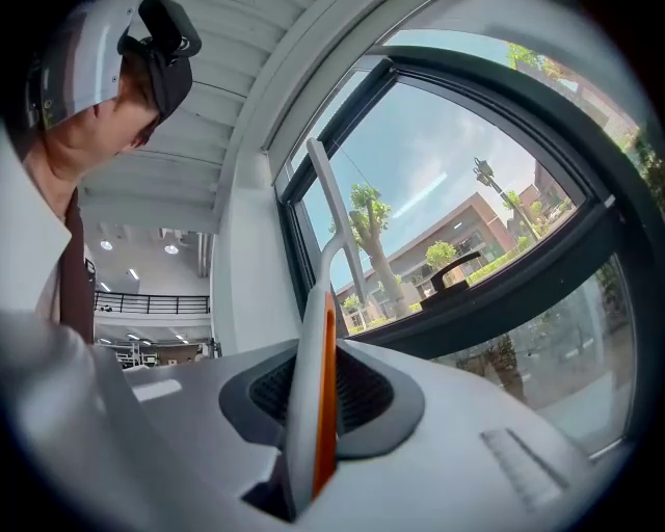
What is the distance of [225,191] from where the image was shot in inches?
55.49

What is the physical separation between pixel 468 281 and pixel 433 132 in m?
0.442

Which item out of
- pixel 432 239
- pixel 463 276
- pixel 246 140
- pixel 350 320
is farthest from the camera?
pixel 246 140

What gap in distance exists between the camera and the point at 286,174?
0.823 meters

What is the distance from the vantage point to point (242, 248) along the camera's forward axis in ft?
1.859

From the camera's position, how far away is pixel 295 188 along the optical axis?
0.759m

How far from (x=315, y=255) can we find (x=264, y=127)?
1.180 meters

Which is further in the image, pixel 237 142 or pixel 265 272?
pixel 237 142

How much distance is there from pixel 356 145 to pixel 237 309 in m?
0.765

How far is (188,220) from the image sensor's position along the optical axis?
4.867 ft

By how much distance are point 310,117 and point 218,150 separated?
1.225 m

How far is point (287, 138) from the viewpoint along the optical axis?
2.574 ft

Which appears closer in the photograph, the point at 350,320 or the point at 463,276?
the point at 463,276

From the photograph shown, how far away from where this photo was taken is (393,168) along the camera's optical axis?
45.4 centimetres

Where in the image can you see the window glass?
(447, 178)

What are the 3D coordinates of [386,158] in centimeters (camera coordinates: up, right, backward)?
(36.3, 20.1, -47.3)

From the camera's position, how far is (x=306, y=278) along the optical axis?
2.021 feet

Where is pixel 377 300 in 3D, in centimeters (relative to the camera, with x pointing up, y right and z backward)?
(-12.2, 15.4, -47.2)
